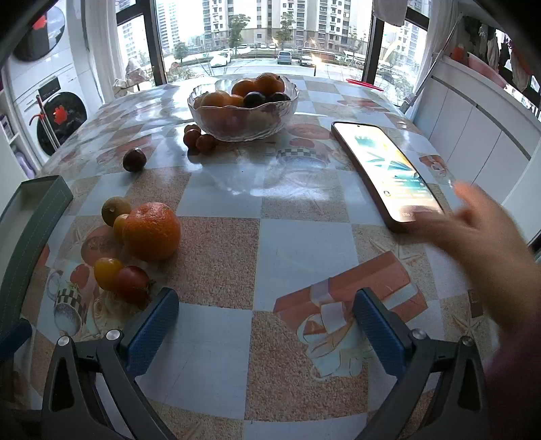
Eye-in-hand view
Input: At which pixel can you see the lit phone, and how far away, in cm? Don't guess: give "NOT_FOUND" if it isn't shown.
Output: 385,169, 16.9 cm
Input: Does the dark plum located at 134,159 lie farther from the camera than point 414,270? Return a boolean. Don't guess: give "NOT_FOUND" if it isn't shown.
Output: true
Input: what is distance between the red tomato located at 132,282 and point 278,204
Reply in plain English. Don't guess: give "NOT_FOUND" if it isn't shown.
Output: Around 11.2 cm, point to point.
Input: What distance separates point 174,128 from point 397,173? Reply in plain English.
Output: It's about 27.2 cm.
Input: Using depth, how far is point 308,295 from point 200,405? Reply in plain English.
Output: The distance is about 8.7 cm.
